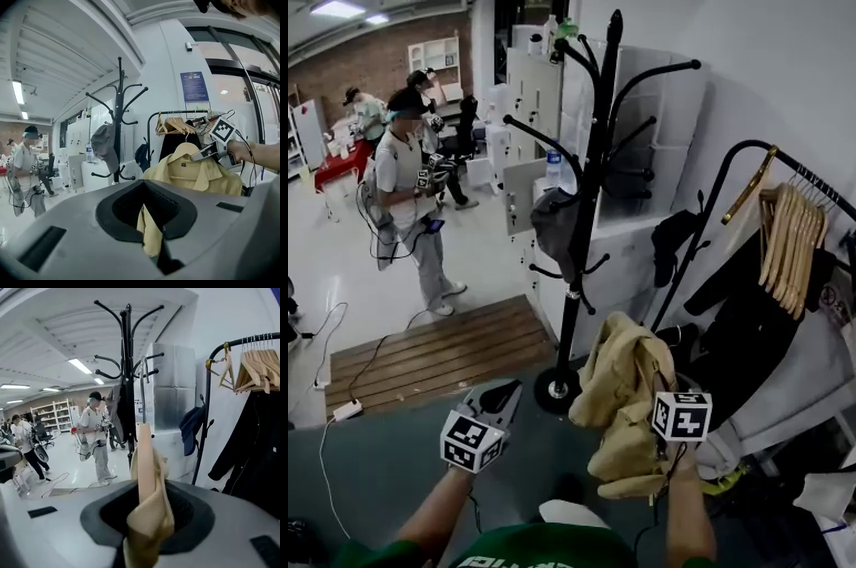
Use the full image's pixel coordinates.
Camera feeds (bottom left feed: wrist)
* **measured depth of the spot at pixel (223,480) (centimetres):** 54.6
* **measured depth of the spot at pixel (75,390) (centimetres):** 484.8
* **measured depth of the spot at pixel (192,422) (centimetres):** 48.9
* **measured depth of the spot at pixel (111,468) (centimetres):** 232.3
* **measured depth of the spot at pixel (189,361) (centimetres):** 62.5
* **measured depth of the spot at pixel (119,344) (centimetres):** 189.7
